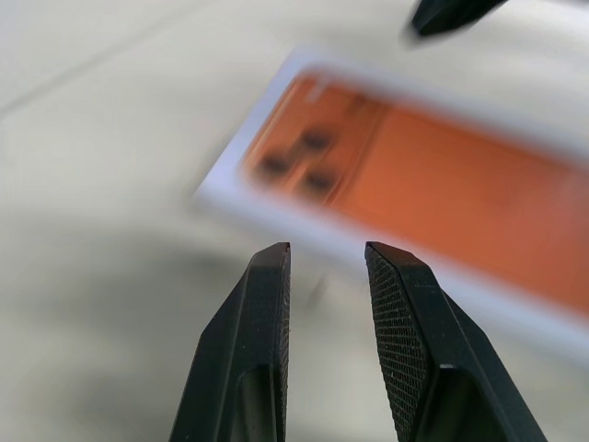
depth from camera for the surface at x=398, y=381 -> 0.07 m
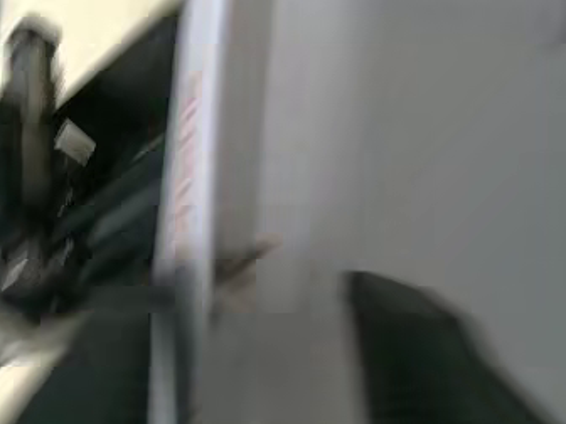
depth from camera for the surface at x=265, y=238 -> 0.10 m
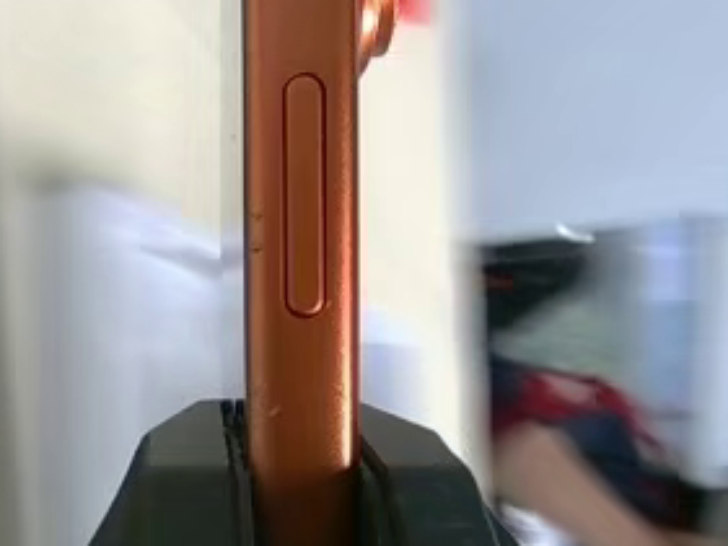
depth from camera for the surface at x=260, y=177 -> 0.08 m
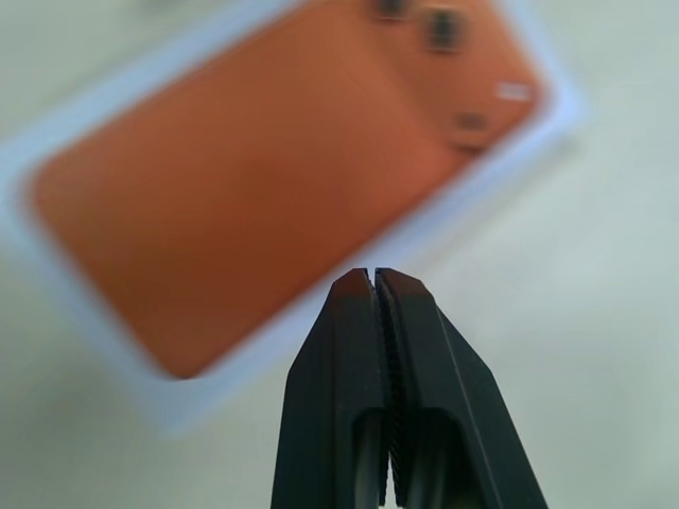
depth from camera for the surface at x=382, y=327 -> 0.08 m
